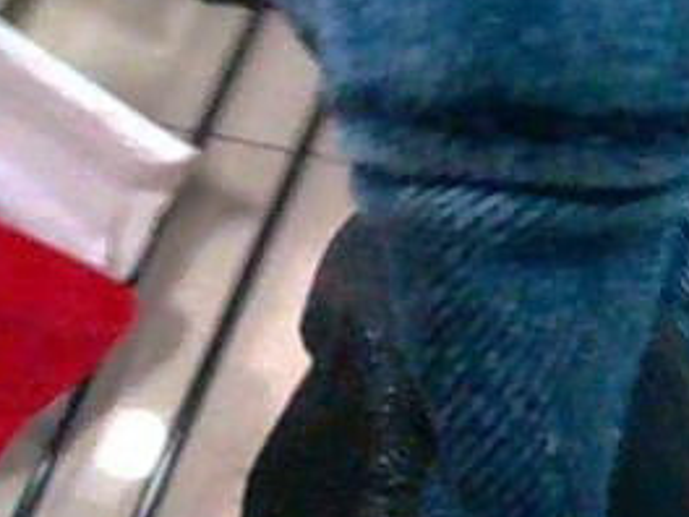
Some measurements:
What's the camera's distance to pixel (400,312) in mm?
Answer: Roughly 63 mm from the viewpoint.
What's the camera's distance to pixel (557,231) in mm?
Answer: Roughly 60 mm from the viewpoint.
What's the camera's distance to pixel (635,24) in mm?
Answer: Roughly 59 mm from the viewpoint.
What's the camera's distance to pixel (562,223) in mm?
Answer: Roughly 60 mm from the viewpoint.
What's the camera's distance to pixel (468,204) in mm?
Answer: Roughly 60 mm from the viewpoint.
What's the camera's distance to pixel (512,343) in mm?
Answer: Roughly 59 mm from the viewpoint.
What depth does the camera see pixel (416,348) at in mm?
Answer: It's about 62 mm away.
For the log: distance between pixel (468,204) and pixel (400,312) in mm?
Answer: 8 mm or so.
